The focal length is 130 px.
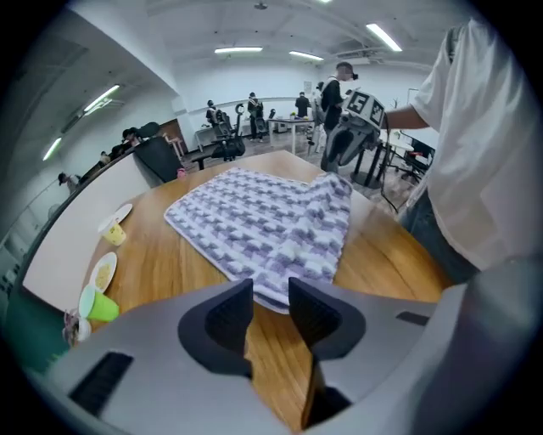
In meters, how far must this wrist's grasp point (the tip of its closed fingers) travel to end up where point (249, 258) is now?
0.12

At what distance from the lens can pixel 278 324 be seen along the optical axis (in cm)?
14.8

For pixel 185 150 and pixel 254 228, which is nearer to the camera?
pixel 254 228

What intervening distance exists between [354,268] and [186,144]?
16.648ft

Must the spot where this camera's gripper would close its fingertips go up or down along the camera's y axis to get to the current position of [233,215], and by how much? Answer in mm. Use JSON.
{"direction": "up", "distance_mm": 56}

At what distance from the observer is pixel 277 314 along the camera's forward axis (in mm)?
158

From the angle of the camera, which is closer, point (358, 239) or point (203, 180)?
point (358, 239)

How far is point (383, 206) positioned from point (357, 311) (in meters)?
1.87

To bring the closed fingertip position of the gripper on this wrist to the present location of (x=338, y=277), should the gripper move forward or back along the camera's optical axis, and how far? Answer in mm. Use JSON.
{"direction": "forward", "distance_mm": 81}

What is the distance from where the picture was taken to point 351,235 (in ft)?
0.81

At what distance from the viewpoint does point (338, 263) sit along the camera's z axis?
8.19 inches

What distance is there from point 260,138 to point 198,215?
3.87 metres

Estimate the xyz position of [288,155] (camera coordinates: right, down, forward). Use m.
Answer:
(0.094, -0.310, 0.602)

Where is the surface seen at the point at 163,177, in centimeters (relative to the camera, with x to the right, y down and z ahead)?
(-92.2, -33.3, 88.6)

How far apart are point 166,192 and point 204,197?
0.799ft

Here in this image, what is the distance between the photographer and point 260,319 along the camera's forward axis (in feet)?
0.51

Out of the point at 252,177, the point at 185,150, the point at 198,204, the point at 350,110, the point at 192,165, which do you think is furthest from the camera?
the point at 185,150

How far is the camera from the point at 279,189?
1.235ft

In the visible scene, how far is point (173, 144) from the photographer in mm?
3159

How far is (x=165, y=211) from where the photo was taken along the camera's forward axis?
35.1 centimetres

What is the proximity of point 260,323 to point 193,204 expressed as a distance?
36.0 centimetres

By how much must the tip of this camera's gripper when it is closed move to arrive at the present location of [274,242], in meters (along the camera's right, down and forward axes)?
(0.000, -0.002, 0.135)

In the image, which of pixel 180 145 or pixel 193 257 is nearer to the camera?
pixel 193 257

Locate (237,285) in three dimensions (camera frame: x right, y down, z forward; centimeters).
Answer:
(-2.6, 5.4, 9.1)

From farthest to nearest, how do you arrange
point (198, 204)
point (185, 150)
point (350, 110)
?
point (185, 150) → point (198, 204) → point (350, 110)

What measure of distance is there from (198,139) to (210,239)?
457.8 centimetres

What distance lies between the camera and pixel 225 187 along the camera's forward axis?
41.3 cm
